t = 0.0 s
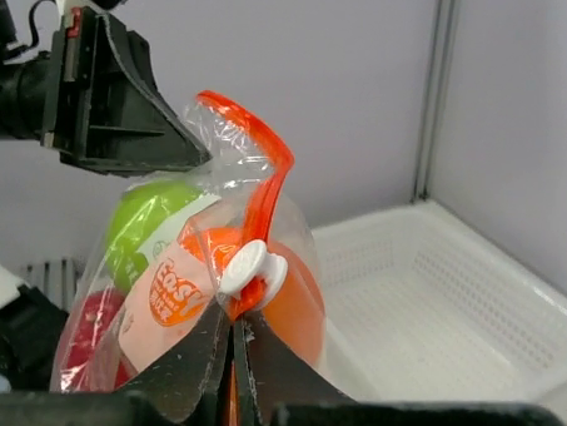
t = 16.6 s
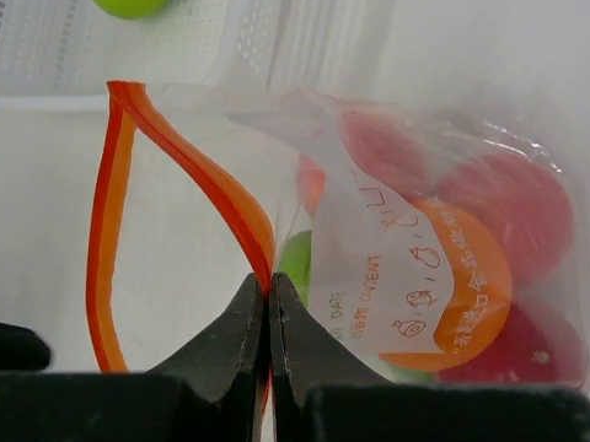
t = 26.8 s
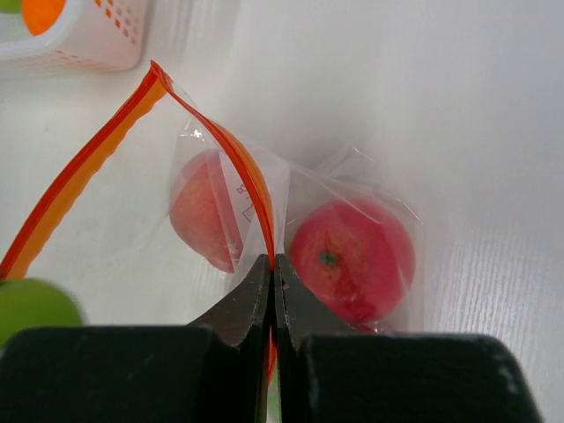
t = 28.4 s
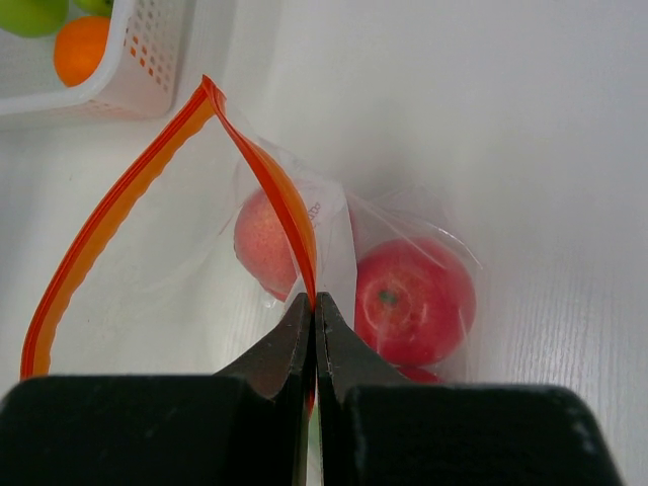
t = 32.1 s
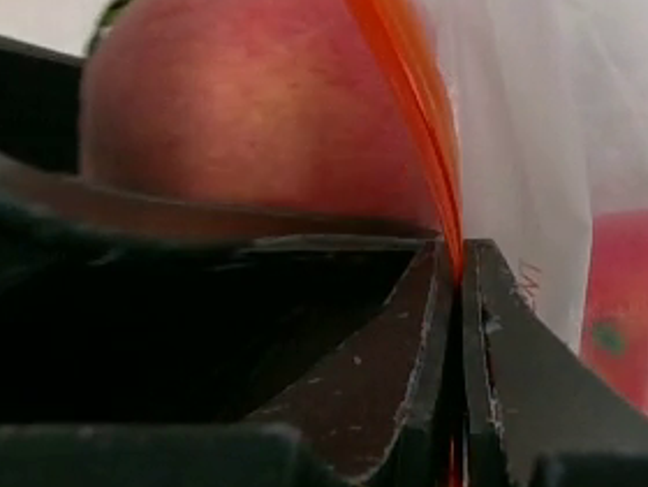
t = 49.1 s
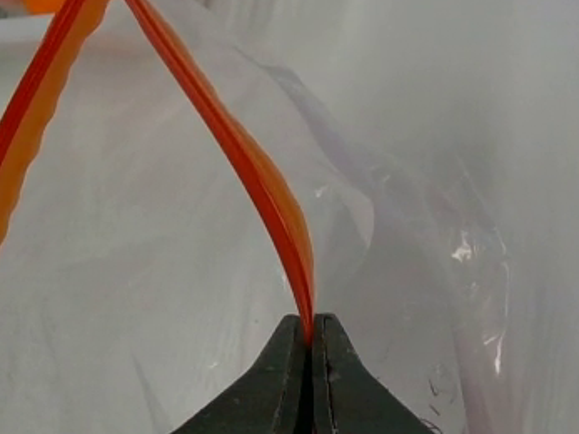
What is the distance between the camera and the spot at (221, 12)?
About 42.4 cm from the camera.
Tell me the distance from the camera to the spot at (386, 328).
Maybe 31.7 cm.
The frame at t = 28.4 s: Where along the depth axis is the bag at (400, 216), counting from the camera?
Maybe 29.3 cm.
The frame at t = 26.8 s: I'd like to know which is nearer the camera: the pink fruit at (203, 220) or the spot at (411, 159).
The pink fruit at (203, 220).
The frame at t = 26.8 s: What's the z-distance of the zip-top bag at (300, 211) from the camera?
25.9 cm or so.
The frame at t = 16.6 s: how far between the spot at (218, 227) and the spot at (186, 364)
It comes to 35.1 cm.
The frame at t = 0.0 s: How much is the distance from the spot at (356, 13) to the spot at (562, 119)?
That's roughly 37.0 cm.
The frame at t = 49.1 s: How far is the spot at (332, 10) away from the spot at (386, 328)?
It's about 19.2 cm.
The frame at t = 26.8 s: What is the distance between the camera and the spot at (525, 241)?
It's 22.3 cm away.
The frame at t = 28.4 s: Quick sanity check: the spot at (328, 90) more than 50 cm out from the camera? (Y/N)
N.
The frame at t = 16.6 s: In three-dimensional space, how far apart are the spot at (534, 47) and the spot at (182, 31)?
Somewhere around 32.1 cm.
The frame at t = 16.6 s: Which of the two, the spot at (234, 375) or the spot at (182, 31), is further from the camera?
The spot at (182, 31) is more distant.
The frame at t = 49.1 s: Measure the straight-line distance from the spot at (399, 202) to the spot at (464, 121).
I'd say 5.6 cm.
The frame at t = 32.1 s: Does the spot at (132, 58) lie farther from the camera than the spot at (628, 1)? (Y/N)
N.
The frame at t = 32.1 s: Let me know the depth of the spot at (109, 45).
The spot at (109, 45) sits about 15.6 cm away.
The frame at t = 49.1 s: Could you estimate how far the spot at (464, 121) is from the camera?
34.2 cm from the camera.
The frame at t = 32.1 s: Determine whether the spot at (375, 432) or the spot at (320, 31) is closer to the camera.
The spot at (375, 432) sits closer.
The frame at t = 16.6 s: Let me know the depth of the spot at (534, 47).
I'd say 32.3 cm.
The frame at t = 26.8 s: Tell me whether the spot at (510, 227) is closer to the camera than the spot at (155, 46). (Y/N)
Y.
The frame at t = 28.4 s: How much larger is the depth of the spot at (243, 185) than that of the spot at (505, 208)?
Depth difference is 7.0 cm.
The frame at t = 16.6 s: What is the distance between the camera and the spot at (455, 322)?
25.9 cm.
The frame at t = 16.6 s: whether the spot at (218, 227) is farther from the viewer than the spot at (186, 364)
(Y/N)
Y.
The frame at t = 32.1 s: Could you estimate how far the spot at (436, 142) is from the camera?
Around 13.0 cm.
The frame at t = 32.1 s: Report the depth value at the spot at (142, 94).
Its depth is about 14.5 cm.
